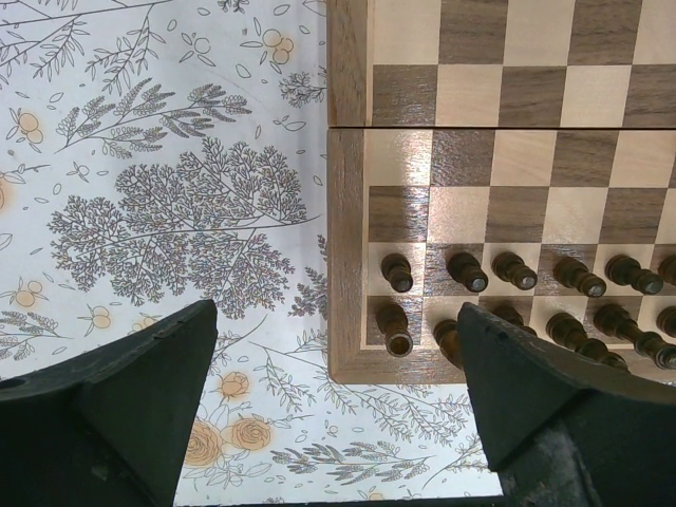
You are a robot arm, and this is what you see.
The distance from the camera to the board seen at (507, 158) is 20.5 centimeters.
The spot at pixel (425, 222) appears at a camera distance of 21.4 centimeters.
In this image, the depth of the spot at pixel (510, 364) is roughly 10.2 centimeters.
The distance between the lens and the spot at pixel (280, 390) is 27.1 centimeters.
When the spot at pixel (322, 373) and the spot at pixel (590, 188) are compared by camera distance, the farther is the spot at pixel (322, 373).
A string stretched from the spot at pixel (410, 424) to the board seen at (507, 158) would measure 18.2 centimeters.
